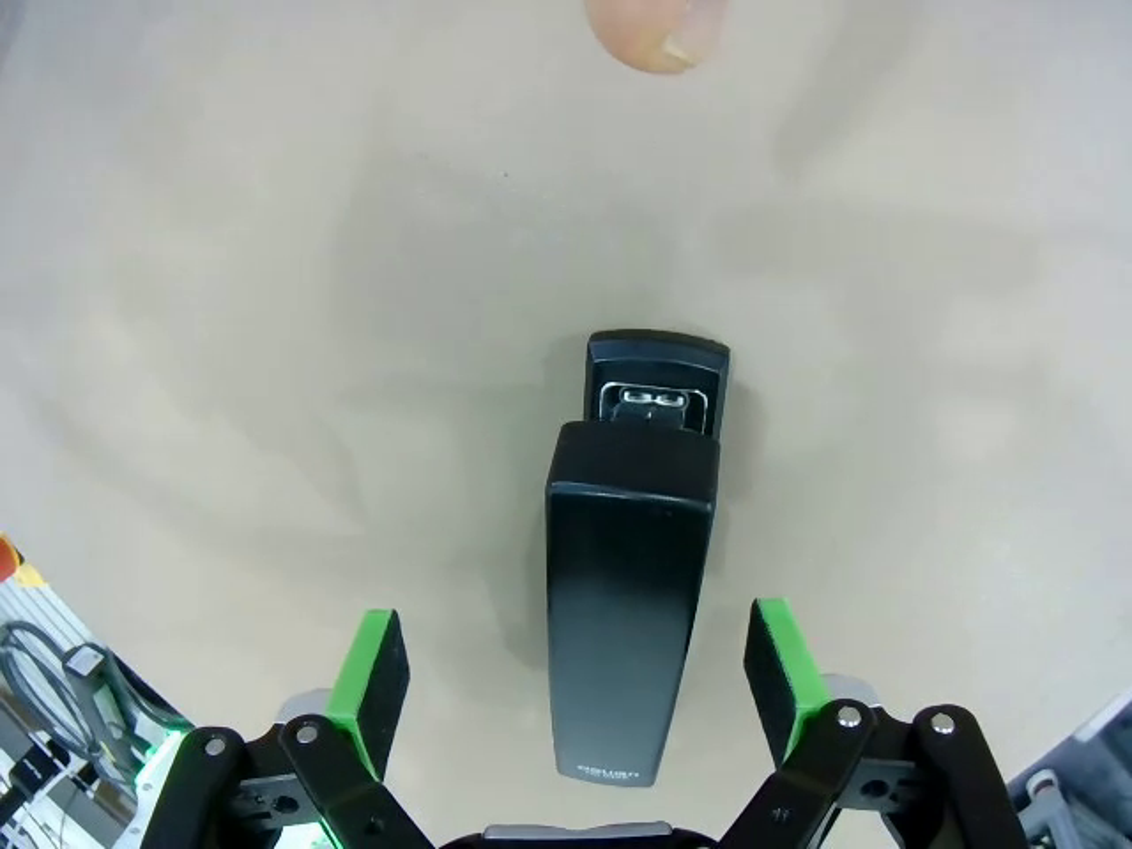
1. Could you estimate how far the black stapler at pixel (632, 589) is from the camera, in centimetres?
11.0 cm
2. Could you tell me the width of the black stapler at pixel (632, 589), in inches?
1.0 in
